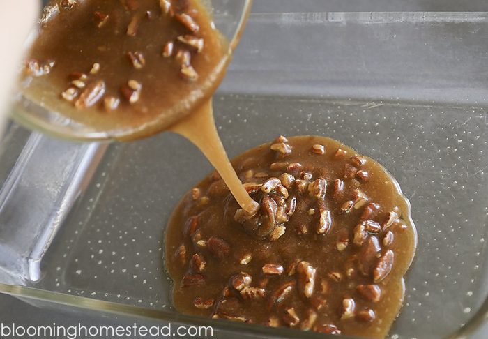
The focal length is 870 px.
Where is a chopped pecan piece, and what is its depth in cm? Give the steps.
Pixel: (369, 255)
Edges: (364, 274), (374, 236)
Span in the image = sqrt((374 - 364)^2 + (274 - 236)^2) = 39 px
True span: about 2.1 cm
Depth = focal length * true span / span in the image = 870 * 2.1 / 39 = 46.8 cm
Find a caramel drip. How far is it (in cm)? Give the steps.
Pixel: (213, 151)
Edges: (191, 114), (252, 212)
Span in the image = sqrt((252 - 191)^2 + (212 - 114)^2) = 115 px
True span: about 6.1 cm
Depth = focal length * true span / span in the image = 870 * 6.1 / 115 = 46.1 cm
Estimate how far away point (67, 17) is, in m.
0.457
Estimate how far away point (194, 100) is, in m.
0.424
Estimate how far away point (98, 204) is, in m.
0.558
